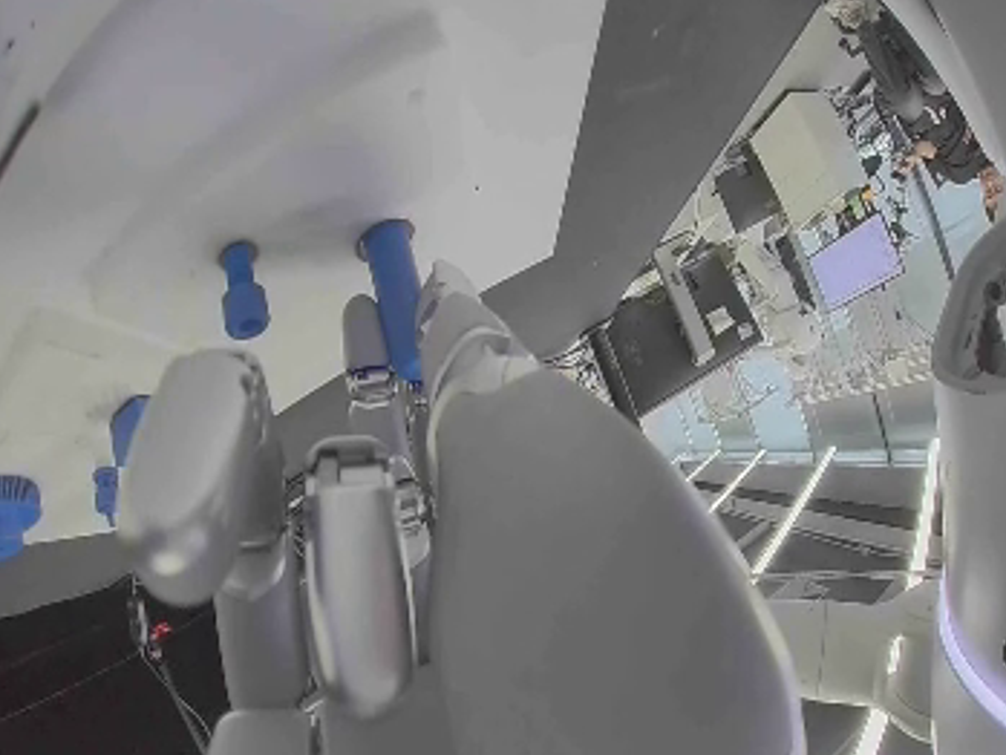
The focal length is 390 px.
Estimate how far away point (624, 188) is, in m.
0.213
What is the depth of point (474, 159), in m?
0.122
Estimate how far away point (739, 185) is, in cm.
226.4
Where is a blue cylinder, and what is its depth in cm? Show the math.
Position in the image: (246, 301)
Opposite edges: (232, 246), (251, 337)
Apparent size = sqrt((251 - 232)^2 + (337 - 246)^2) = 93 px
True size: about 2.2 cm
Depth = focal length * true size / apparent size = 390 * 2.2 / 93 = 9.2 cm
